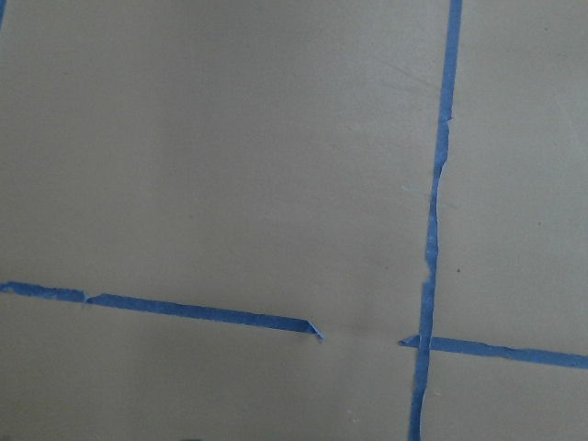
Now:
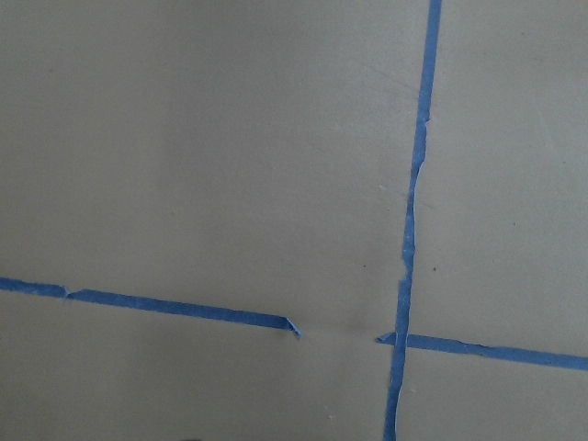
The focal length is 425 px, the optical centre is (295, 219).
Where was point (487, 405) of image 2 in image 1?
[513, 408]
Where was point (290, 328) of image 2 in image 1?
[312, 331]
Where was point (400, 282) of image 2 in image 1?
[423, 284]
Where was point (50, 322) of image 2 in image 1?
[69, 326]
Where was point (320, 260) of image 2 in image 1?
[341, 262]
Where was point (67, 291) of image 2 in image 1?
[86, 296]
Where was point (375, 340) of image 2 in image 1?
[398, 343]
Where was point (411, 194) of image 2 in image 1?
[433, 194]
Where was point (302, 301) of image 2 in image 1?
[324, 304]
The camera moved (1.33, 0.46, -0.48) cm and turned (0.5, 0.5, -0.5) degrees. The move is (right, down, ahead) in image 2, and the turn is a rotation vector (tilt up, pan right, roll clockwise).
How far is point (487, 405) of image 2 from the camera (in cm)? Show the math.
Same point in image 1: (513, 408)
Lens distortion: small
Corrected for the turn = (513, 408) rotated by (-0.5, -0.5, 0.5) degrees = (508, 413)
Parallax in x = 508 - 487 = 21 px
Pixels from centre = 508 - 295 = 213 px
Depth = (focal length × move right - pixels from centre × move ahead) / parallax = (425 × 1.33 - 213 × (-0.48)) / 21 = (565.25 - (-102.24)) / 21 = 667.49 / 21 = 31.8 cm
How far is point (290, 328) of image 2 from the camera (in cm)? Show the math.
Same point in image 1: (312, 331)
Lens distortion: small
Corrected for the turn = (312, 331) rotated by (-0.5, -0.5, 0.5) degrees = (307, 335)
Parallax in x = 307 - 290 = 17 px
Pixels from centre = 307 - 295 = 12 px
Depth = (focal length × move right - pixels from centre × move ahead) / parallax = (425 × 1.33 - 12 × (-0.48)) / 17 = (565.25 - (-5.76)) / 17 = 571.01 / 17 = 33.6 cm
